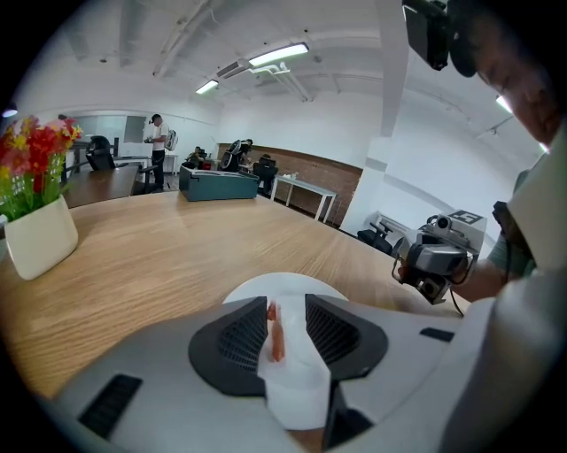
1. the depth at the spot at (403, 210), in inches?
83.4 in
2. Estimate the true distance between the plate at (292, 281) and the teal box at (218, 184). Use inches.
13.4 in
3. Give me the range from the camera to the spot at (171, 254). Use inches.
5.9 in
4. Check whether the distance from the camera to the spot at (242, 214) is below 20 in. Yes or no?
Yes
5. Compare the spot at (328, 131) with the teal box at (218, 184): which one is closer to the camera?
The teal box at (218, 184)
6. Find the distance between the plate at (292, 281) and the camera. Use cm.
16.4 cm
